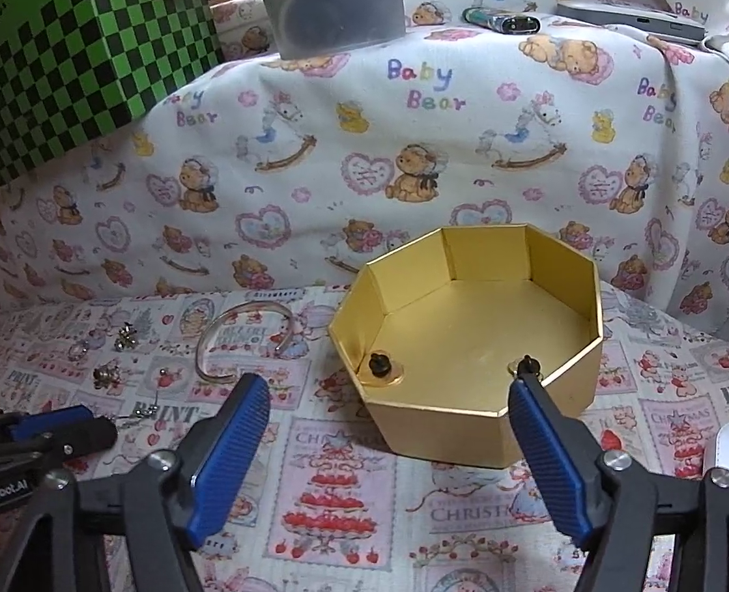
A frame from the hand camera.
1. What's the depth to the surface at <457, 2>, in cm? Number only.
21.3
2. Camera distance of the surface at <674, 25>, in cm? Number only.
13.9
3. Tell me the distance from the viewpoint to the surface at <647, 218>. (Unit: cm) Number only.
19.9
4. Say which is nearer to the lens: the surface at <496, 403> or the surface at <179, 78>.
surface at <496, 403>
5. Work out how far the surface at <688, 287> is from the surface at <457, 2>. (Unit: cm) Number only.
26.9
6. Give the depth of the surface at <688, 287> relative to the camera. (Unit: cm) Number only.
22.7
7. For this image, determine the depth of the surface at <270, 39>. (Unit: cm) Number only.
24.8
